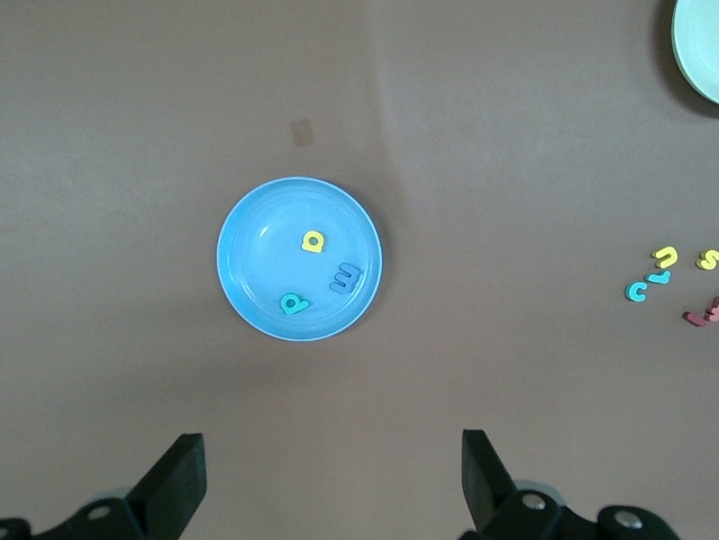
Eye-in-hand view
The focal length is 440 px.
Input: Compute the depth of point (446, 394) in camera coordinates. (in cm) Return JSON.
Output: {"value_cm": 57.1}
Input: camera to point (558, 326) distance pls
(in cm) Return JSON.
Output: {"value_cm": 55.6}
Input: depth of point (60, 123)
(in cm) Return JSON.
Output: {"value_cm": 52.0}
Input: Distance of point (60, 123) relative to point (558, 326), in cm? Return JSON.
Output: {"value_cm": 66.5}
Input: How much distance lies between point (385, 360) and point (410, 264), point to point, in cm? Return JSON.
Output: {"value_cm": 12.8}
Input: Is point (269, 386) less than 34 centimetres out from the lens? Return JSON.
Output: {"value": false}
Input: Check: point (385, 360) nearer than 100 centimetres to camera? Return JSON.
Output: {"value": true}
